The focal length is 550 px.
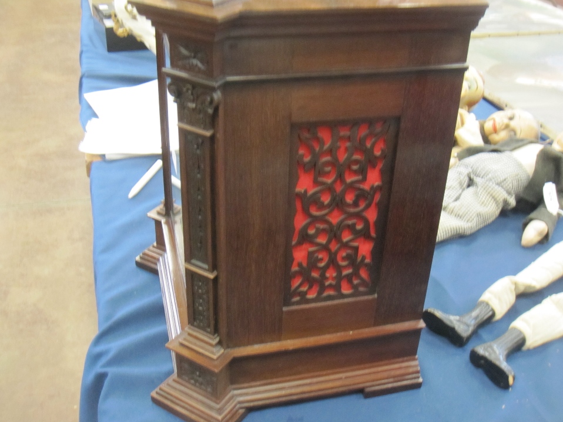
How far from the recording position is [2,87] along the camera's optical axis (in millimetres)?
2969

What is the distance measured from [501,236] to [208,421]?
0.76m

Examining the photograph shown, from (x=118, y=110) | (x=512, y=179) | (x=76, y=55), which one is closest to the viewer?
(x=512, y=179)

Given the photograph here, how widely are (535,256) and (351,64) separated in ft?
2.43

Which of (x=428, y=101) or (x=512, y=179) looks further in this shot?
(x=512, y=179)

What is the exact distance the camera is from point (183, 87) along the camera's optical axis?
0.57m

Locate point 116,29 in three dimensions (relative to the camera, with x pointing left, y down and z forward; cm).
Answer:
(51, -57, 173)

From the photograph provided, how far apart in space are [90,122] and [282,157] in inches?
38.7

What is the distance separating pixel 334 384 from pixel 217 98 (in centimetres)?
45

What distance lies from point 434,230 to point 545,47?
188cm

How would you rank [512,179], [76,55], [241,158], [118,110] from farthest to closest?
[76,55] → [118,110] → [512,179] → [241,158]

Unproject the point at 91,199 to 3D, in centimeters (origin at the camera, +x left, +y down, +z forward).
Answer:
(43, -3, 126)

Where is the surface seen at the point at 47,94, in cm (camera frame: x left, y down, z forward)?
(124, -62, 294)

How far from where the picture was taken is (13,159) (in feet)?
7.76

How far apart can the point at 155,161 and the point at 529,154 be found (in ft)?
2.91

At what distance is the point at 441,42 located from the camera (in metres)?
0.59

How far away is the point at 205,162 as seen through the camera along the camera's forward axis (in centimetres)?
60

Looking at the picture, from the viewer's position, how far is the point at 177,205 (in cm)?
104

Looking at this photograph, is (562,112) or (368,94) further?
(562,112)

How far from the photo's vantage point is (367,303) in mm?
751

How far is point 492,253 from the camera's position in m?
1.12

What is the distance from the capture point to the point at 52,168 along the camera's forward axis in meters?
2.34

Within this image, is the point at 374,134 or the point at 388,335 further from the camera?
the point at 388,335
